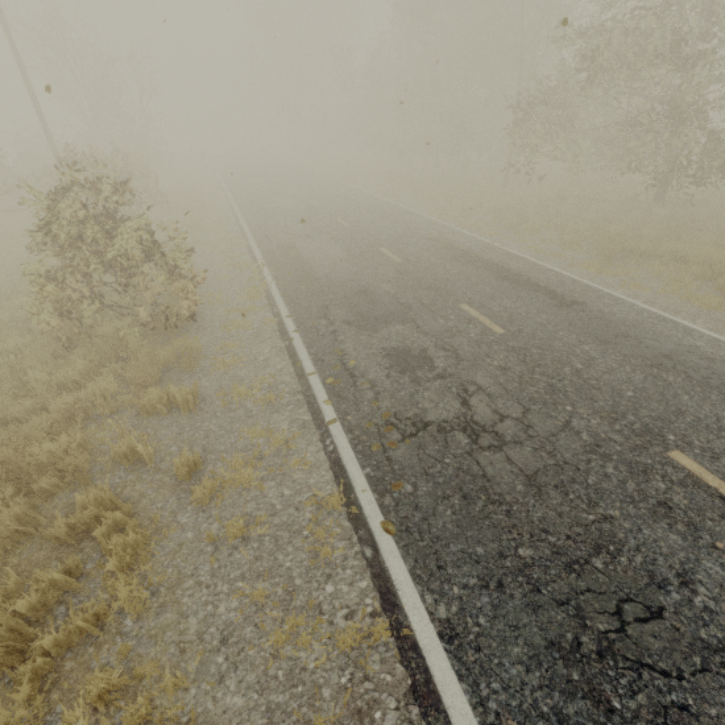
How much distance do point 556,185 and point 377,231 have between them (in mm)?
11643

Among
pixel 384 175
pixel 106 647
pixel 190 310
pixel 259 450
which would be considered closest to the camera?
pixel 106 647

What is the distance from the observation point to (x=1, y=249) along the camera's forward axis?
15.8 m

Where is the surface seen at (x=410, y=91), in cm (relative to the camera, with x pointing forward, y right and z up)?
(2749, 310, 1742)

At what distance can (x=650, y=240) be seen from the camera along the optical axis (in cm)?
1299

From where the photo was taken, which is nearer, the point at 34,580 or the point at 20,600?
the point at 20,600

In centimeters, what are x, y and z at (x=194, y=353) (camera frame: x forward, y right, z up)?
(834, -332, 16)

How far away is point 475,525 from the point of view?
434 cm

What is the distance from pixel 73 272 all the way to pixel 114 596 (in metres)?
6.80

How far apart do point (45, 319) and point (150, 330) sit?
70.4 inches

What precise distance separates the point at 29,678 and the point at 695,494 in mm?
6455

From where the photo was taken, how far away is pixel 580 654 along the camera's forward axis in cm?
326

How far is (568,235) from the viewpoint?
1382 centimetres

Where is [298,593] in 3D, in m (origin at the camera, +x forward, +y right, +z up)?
(4.01, -0.61, -2.23)

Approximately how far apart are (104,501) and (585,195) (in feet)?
65.9

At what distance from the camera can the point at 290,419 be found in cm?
632

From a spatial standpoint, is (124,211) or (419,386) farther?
(124,211)

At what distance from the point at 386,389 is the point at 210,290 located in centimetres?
702

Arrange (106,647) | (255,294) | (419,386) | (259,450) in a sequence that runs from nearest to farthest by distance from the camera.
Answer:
1. (106,647)
2. (259,450)
3. (419,386)
4. (255,294)

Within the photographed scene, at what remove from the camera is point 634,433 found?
536cm

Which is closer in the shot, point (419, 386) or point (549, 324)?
point (419, 386)
